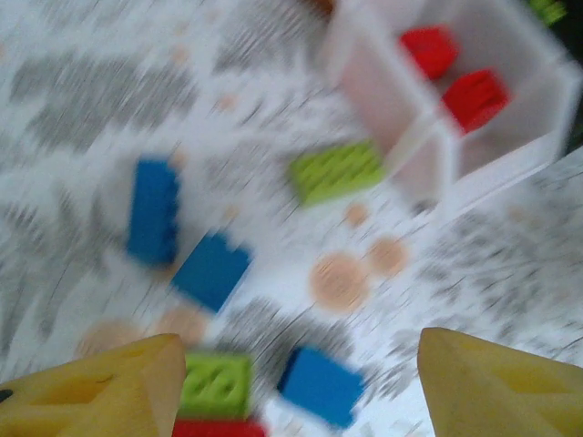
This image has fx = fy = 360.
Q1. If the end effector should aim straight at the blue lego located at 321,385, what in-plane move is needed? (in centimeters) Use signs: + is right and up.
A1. [1.2, -9.3]

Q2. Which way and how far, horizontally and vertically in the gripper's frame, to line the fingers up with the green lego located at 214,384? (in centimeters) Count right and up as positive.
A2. [-4.8, -10.1]

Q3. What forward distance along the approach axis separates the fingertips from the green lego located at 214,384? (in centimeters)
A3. 7.1

